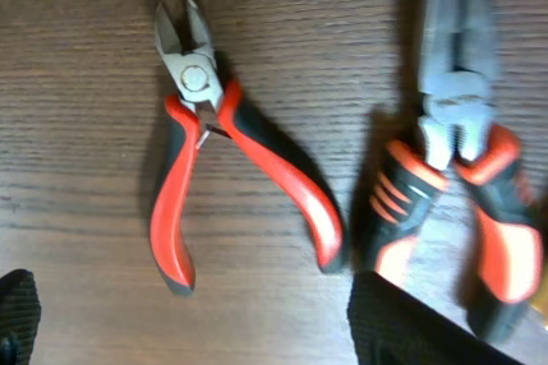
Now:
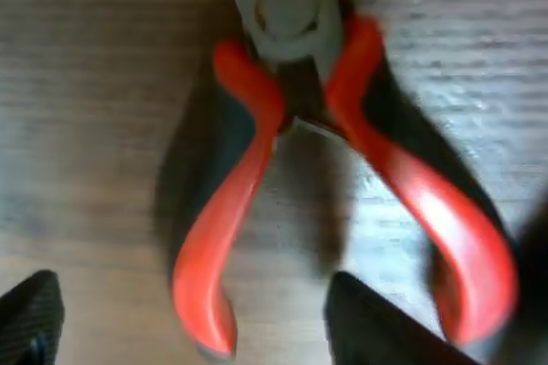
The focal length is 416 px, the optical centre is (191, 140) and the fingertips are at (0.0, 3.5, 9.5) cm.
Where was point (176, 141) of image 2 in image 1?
[150, 147]
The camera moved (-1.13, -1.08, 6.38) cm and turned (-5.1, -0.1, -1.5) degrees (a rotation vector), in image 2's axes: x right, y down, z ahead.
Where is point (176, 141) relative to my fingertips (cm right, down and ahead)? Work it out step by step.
Same point in image 1: (150, 147)
Lens distortion: small
Corrected for the turn = (150, 147) rotated by (5.1, 0.1, 1.5) degrees = (151, 109)
Parallax in y = 109 − 141 = -32 px
Pixels from centre = 109 − 140 = -31 px
Depth = (focal length × move down − pixels from centre × move ahead) ÷ parallax = (416 × (-1.08) − (-31) × 6.38) ÷ (-32) = (-449.28 − (-197.78)) ÷ (-32) = -251.5 ÷ (-32) = 7.9 cm
Right of the camera = (x − centre x) × depth ÷ focal length = (176 − 191) × 7.9 ÷ 416 = -0.3 cm
Down from the camera = (y − centre y) × depth ÷ focal length = (141 − 140) × 7.9 ÷ 416 = 0.0 cm
Offset = (right, down, depth) − fingertips = (-0.3, 0.0, 7.9) − (0.0, 3.5, 9.5) = (-0.3, -3.5, -1.6) cm
Between the fingers? no
